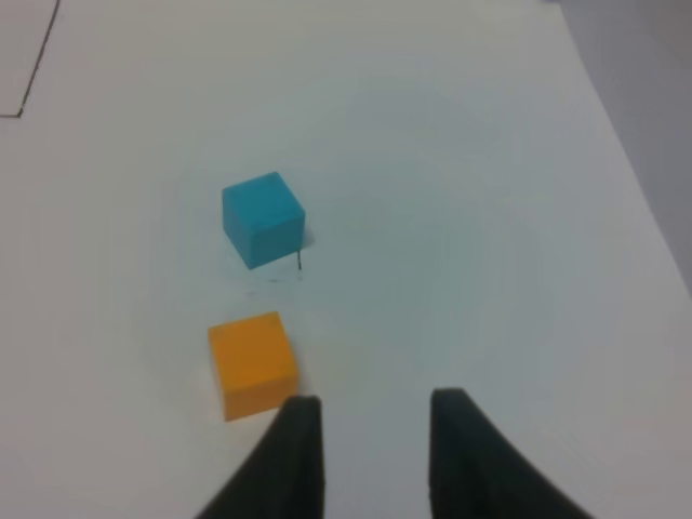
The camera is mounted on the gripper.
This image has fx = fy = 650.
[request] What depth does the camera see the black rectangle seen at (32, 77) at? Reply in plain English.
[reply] I'd estimate 53.1 cm.
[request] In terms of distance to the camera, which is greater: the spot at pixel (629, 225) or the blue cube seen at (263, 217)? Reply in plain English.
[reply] The spot at pixel (629, 225) is further away.
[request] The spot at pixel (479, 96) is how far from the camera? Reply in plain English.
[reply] About 57.9 cm from the camera.
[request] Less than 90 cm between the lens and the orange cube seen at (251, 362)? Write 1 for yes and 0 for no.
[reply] 1
